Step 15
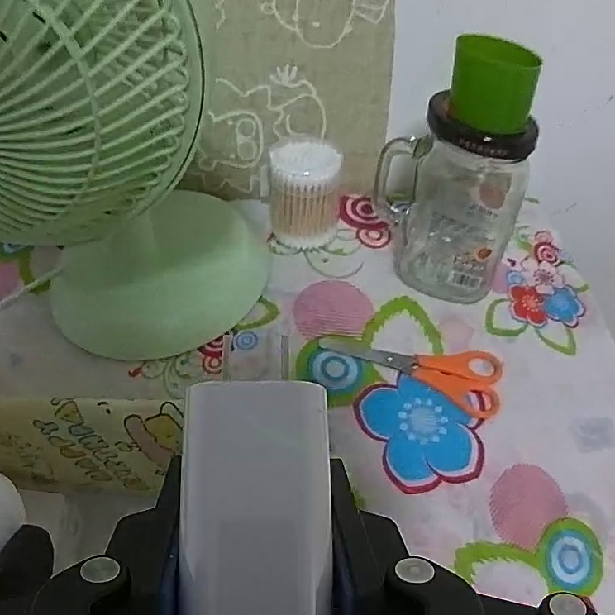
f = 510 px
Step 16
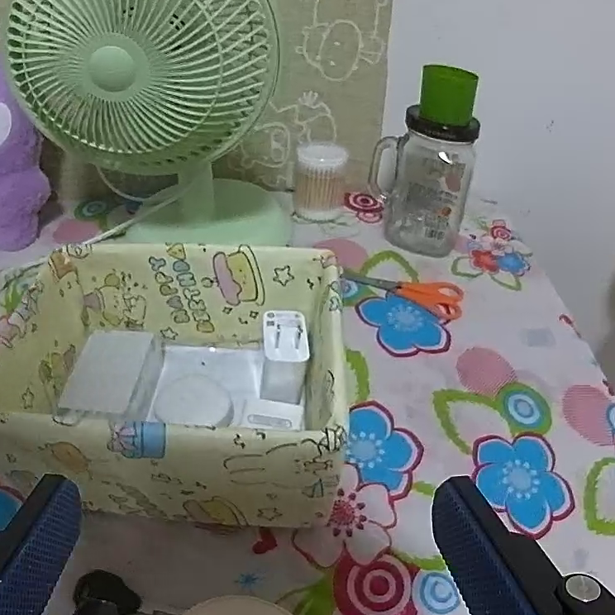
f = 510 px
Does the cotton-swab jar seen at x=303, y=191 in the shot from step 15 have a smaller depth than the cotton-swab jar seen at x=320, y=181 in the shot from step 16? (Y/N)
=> Y
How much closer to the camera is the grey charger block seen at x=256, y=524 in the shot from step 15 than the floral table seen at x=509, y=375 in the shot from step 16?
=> 294 millimetres
